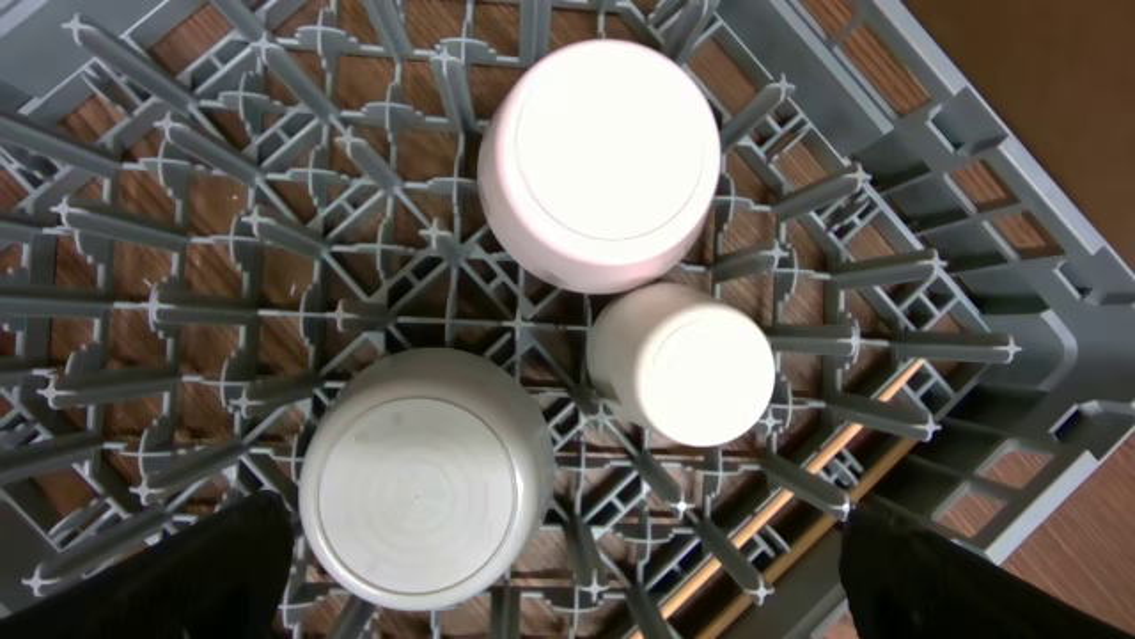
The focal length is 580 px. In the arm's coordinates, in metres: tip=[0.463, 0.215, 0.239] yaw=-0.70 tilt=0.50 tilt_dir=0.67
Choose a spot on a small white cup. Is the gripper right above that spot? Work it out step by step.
Small white cup: pixel (680, 354)
Where the gripper would land: (525, 406)
Error right in the image: about 0.058 m
Error up in the image: about 0.026 m
Image right, in the arm's axes = (cos(yaw), sin(yaw)) = (cos(-0.70), sin(-0.70)) = (0.765, -0.644)
Image up, in the arm's axes = (-sin(yaw), cos(yaw)) = (0.644, 0.765)
Move = error right * image right + error up * image up = 0.058 * (0.765, -0.644) + 0.026 * (0.644, 0.765) = (0.061, -0.017) m
Goal = tip + move = (0.463, 0.215) + (0.061, -0.017) = (0.524, 0.198) m
Length of the move = sqrt(0.061^2 + (-0.017)^2) = 0.063 m
Lined up (within 0.02 m)? 0.063 >= 0.02, so no
